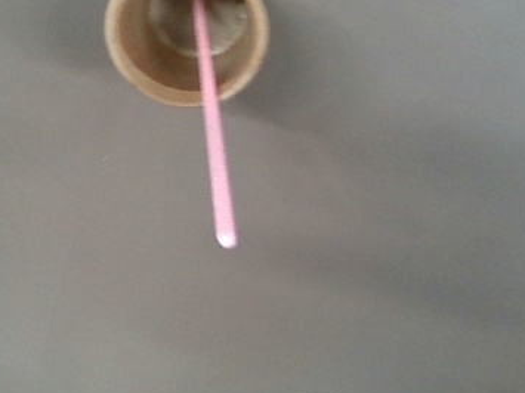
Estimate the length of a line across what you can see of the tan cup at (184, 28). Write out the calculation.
True span ≈ 8.5 cm
Edge pixels: (105, 28), (268, 28)
Span in the image = 268 − 105 = 163 px
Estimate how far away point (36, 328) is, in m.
0.54
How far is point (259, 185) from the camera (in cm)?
45.7
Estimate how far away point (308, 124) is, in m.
0.43
